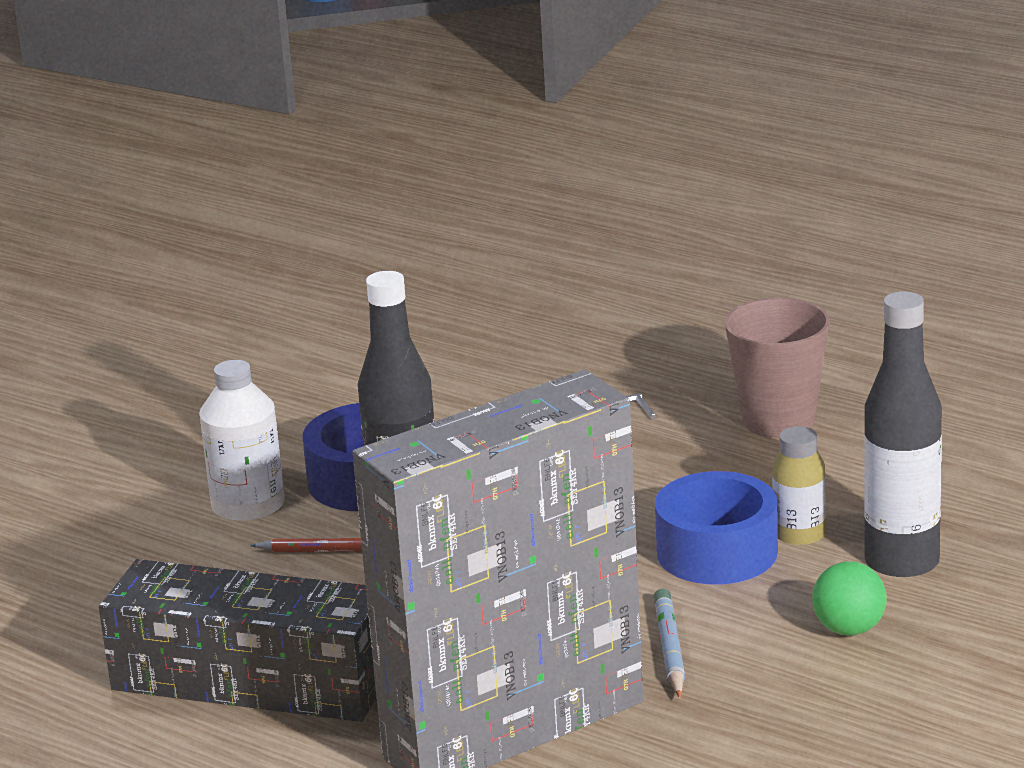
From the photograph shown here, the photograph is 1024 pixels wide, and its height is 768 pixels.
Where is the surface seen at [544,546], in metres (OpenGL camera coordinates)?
(0.023, -0.115, -1.974)

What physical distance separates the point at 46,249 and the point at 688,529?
3.094 feet

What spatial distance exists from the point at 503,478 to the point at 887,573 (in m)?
0.43

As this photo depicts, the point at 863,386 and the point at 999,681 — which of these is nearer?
the point at 999,681

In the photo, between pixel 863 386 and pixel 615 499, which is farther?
pixel 863 386

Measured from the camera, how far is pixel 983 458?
2.38m

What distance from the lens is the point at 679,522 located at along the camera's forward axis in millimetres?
2221

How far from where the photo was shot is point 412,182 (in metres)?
2.97

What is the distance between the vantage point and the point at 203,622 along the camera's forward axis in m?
2.08

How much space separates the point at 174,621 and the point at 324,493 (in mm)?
304

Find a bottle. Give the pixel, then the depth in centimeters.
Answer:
(902, 449), 216.5 centimeters

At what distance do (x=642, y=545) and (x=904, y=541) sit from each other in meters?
0.22

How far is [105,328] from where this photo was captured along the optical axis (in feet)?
8.87

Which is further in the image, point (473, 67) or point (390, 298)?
point (473, 67)

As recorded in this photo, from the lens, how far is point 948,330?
2593 millimetres

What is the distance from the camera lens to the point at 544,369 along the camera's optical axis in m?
2.57

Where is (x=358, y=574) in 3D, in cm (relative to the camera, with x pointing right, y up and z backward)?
(-12.5, -15.5, -227.2)

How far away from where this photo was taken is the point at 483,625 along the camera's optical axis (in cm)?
197.0
